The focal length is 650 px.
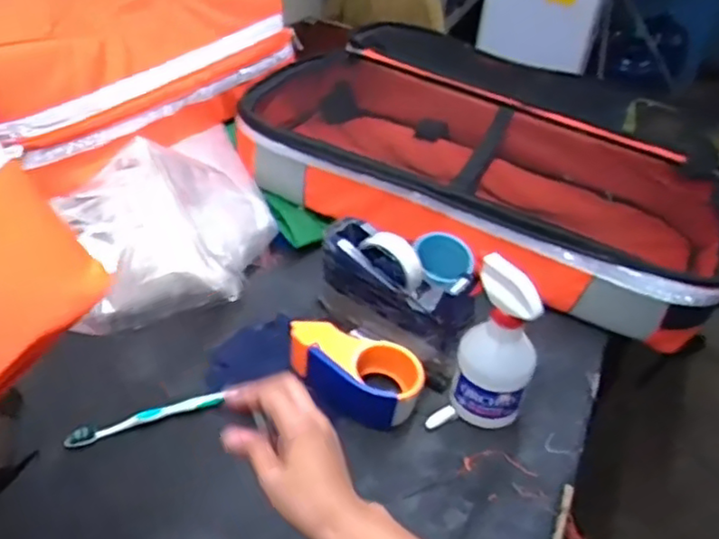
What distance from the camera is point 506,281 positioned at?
0.62 meters

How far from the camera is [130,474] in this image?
2.159 feet

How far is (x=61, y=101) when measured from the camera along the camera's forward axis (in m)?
0.81

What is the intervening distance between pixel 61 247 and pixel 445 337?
474mm

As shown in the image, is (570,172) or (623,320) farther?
(570,172)

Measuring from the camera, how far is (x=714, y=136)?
1.14 m

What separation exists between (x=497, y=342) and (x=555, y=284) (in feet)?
0.77

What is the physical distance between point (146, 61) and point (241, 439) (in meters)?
0.66

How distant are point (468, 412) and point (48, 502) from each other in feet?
1.45

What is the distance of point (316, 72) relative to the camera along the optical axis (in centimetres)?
103.9

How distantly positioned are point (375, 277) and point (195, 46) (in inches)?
19.97

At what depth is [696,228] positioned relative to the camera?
3.106 ft

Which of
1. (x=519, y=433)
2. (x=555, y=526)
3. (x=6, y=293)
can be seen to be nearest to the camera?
(x=6, y=293)

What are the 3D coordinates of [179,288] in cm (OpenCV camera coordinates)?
(-22.7, 2.4, 81.3)

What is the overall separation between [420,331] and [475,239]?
196 millimetres

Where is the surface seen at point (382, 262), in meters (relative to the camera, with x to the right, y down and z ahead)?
(0.026, -0.008, 0.759)

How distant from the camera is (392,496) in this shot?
0.64m

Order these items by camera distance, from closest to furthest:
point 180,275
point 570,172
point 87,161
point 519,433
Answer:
point 519,433 < point 180,275 < point 87,161 < point 570,172

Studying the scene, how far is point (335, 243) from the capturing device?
0.78 m

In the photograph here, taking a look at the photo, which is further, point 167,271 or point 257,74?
point 257,74

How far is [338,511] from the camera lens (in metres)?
0.44

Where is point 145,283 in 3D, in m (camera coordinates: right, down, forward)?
(-0.274, 0.018, 0.824)

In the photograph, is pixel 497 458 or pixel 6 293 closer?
pixel 6 293
